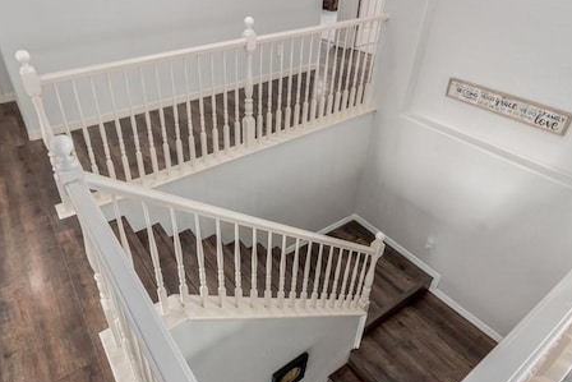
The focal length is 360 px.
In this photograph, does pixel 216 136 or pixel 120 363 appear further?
pixel 216 136

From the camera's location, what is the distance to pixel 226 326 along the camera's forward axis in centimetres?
217

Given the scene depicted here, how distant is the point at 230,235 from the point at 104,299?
6.46 ft

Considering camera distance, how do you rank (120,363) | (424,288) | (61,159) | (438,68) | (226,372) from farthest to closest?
(424,288) > (438,68) > (226,372) > (120,363) > (61,159)

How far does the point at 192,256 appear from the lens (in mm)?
2678

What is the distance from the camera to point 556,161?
303cm

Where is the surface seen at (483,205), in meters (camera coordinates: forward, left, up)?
(3.53, -1.74, -0.11)

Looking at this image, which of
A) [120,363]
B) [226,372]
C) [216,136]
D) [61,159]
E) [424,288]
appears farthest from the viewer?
[424,288]

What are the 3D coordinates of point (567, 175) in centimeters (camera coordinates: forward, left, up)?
(298, -207, 13)

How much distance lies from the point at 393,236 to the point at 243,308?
2722 mm

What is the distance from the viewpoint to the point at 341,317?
320 centimetres

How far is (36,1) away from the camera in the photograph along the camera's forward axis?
8.61 feet

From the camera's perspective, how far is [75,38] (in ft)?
9.64

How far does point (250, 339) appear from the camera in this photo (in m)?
2.39

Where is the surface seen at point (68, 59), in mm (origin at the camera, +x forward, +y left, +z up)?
(2977, 1961, 1181)

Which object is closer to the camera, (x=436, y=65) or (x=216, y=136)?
(x=216, y=136)

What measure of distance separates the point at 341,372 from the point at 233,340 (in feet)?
6.01

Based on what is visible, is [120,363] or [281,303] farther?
[281,303]

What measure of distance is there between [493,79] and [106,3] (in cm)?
337

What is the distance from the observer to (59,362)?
1596mm

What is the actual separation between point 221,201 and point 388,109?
2.03m

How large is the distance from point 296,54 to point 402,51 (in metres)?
1.60

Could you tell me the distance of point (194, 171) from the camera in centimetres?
279
